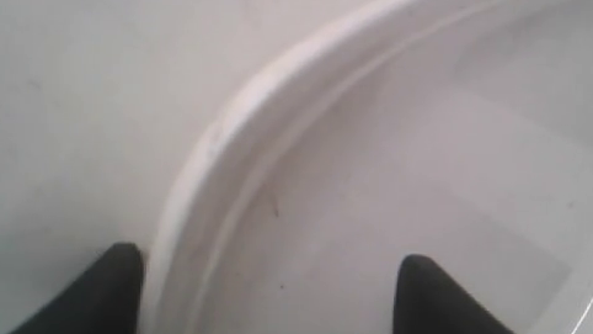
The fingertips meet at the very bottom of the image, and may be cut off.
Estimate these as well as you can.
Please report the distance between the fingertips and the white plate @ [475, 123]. Estimated at 0.081 m.
